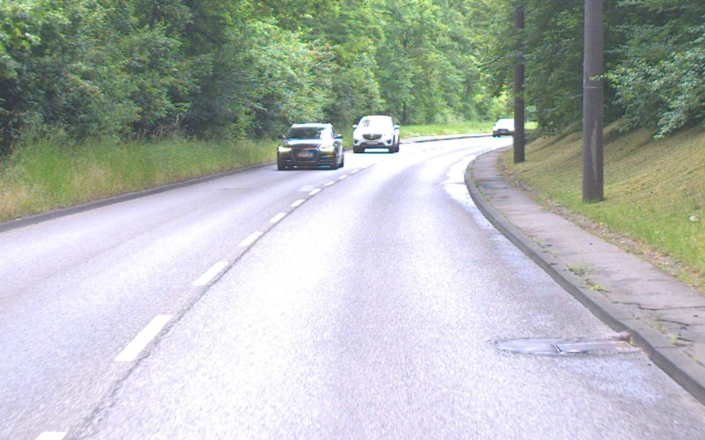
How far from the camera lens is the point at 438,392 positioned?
12.2 m

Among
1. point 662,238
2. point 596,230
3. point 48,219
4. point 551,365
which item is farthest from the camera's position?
point 48,219

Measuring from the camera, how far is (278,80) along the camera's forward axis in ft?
237

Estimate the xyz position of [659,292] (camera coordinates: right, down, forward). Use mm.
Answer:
(2571, 603, 18030)

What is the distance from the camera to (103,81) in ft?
137

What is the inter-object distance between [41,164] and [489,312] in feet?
59.5

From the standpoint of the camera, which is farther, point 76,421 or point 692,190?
point 692,190

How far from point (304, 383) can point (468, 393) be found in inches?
39.8

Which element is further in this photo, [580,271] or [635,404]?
[580,271]

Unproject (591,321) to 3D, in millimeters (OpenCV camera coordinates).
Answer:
(1853, 778, 16658)

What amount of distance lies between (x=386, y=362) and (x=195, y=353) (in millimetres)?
1308

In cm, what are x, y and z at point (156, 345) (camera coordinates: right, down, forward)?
(-132, 84, 1450)

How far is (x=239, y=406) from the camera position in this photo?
37.9ft

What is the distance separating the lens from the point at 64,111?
41814 mm

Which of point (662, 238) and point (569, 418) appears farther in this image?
point (662, 238)

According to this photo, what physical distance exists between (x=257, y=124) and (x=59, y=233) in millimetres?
45616

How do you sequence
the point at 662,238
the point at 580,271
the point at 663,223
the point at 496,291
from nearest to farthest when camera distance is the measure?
the point at 496,291, the point at 580,271, the point at 662,238, the point at 663,223

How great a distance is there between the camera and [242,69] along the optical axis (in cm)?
6734

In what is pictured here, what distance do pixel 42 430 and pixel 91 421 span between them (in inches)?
16.1

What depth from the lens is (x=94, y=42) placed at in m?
42.3

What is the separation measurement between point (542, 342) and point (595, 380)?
2226 mm

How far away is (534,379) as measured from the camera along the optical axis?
12.8 m

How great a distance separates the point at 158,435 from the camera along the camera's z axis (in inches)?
412
